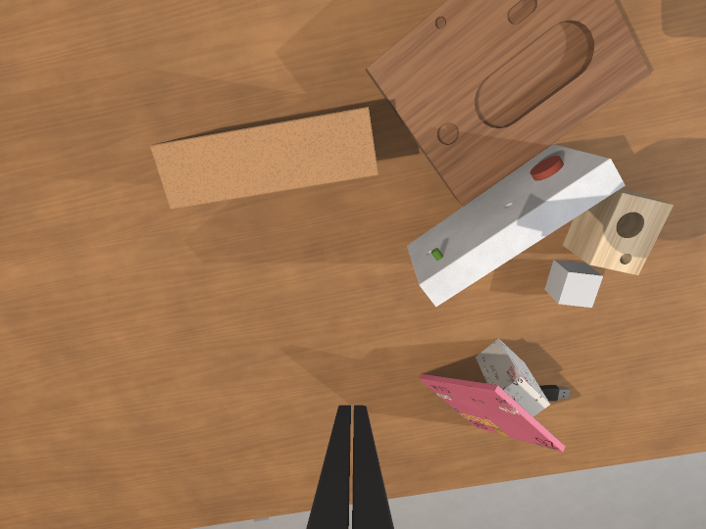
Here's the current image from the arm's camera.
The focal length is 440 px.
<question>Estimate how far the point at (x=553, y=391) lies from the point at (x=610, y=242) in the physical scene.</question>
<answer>0.187 m.</answer>
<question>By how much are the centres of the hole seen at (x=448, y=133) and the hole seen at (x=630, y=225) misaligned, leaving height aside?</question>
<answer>0.165 m.</answer>
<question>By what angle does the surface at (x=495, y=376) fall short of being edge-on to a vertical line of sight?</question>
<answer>0 deg.</answer>
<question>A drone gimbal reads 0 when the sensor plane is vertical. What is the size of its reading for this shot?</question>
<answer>69 deg.</answer>
